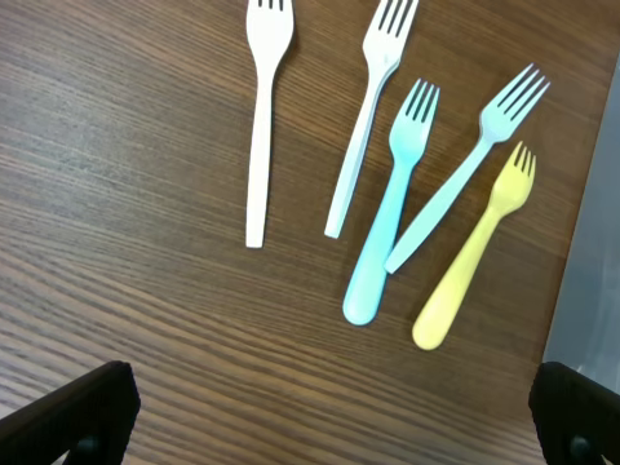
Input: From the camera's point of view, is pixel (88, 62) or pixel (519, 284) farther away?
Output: Pixel (519, 284)
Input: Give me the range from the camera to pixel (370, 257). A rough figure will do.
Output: 26 cm
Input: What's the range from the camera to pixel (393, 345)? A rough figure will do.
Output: 26 cm
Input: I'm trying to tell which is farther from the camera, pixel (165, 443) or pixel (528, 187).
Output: Pixel (528, 187)
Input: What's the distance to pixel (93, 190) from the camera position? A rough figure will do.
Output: 24 cm
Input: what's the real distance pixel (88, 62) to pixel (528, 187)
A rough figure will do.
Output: 28 cm
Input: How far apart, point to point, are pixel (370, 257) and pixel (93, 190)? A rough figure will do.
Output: 16 cm
